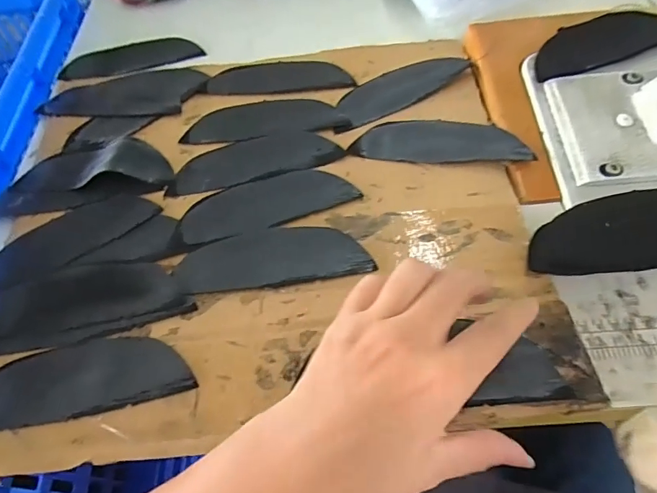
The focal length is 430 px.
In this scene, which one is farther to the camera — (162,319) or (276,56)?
(276,56)

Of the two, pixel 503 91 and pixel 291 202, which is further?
pixel 503 91

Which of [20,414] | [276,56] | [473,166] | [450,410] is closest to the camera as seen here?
[450,410]

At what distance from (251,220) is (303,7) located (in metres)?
0.302

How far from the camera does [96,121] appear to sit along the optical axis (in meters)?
0.394

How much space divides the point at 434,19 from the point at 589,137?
19.6 cm

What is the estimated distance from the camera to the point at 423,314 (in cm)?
19.1

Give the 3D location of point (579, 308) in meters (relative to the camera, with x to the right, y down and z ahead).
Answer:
(0.166, 0.041, 0.286)

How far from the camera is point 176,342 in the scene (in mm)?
283

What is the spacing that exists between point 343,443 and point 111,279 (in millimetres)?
215

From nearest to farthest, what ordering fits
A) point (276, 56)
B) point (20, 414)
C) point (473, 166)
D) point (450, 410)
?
1. point (450, 410)
2. point (20, 414)
3. point (473, 166)
4. point (276, 56)

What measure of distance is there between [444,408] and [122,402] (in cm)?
19.5

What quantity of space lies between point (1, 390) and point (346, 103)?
0.331 metres

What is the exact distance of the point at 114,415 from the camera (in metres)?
0.259

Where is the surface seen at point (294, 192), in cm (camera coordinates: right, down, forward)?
(-2.6, -4.2, 33.7)

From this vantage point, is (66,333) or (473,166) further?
(473,166)

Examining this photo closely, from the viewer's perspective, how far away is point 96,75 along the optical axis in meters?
0.454

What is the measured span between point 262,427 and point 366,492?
0.050 metres

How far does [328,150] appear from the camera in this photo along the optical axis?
0.362 meters

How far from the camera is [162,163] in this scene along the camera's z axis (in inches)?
14.11

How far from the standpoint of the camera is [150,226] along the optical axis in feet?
1.089

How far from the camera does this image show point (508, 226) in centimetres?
31.6

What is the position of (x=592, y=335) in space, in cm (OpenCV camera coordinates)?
(16.8, 5.7, 27.6)
